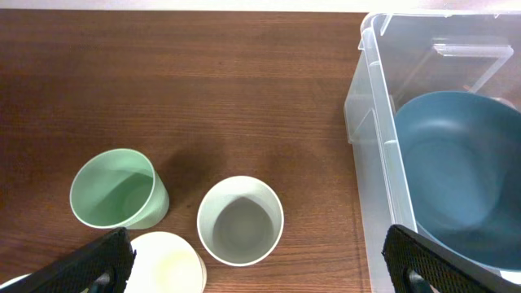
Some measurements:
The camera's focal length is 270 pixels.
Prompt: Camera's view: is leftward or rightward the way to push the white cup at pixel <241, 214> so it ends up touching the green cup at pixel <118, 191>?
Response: leftward

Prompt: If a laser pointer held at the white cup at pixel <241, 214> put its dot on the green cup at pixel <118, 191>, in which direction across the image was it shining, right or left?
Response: left

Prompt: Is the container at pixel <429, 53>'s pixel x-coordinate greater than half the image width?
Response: yes

